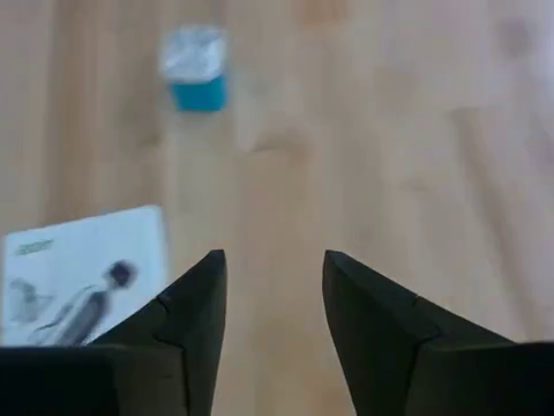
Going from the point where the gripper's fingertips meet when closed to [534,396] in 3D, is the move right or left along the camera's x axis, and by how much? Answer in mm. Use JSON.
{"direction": "right", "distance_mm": 26}

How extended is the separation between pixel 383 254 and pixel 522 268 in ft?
0.244

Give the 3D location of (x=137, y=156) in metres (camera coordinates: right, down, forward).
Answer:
(-0.088, -0.032, 0.230)

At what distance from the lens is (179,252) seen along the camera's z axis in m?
0.211

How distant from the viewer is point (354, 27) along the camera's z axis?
0.870 ft

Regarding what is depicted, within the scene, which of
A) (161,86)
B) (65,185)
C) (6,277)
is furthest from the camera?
(161,86)

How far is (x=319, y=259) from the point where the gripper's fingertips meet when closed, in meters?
0.105

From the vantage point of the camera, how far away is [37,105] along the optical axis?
241 millimetres

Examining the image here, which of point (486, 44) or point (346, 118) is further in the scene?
point (486, 44)

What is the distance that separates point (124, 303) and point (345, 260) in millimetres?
135

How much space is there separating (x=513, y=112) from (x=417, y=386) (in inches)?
9.27

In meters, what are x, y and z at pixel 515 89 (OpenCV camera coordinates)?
(0.151, -0.075, 0.250)

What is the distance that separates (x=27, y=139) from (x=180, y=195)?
0.113 m

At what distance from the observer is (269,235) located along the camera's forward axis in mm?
215

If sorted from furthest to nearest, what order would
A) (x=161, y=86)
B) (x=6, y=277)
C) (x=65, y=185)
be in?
(x=161, y=86)
(x=65, y=185)
(x=6, y=277)

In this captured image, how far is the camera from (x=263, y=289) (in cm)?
20.6

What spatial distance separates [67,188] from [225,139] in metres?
0.102

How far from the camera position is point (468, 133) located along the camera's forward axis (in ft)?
0.784

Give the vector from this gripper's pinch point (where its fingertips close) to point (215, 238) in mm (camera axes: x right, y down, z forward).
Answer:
(-38, -1, 104)

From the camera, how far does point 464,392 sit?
0.054 m

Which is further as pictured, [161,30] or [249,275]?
[161,30]

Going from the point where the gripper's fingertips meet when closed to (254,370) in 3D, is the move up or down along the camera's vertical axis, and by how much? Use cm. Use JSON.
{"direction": "down", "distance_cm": 6.5}

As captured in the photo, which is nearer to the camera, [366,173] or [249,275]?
[249,275]

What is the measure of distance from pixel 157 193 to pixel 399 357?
183 millimetres

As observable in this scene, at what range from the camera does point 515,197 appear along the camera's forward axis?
0.228m

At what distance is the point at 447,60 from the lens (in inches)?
10.11

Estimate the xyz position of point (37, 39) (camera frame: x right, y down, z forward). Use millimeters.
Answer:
(-175, -123, 260)
